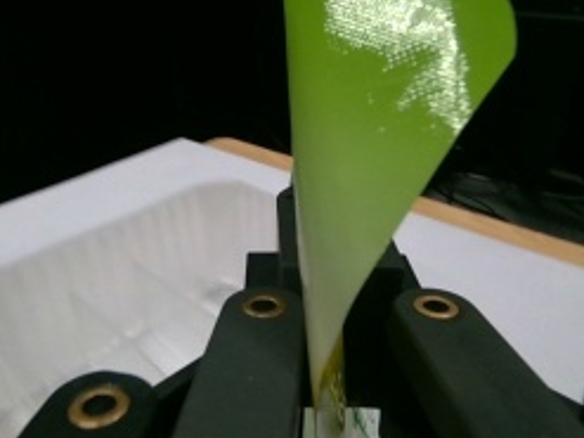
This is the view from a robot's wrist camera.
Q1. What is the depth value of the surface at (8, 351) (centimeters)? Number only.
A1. 31

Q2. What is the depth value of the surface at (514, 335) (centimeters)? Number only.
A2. 37

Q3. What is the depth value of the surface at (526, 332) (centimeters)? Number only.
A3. 37

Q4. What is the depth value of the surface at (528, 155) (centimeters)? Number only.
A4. 163

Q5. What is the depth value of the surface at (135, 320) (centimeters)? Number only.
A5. 37

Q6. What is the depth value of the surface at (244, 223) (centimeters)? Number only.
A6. 40

